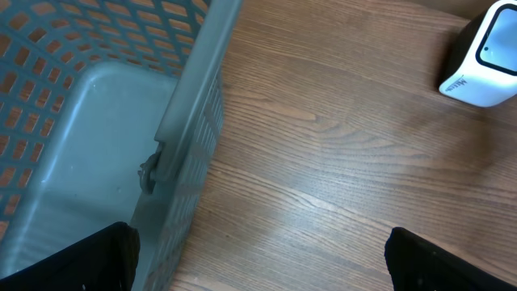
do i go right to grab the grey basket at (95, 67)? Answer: No.
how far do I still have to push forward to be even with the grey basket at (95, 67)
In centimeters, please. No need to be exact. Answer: 34 cm.
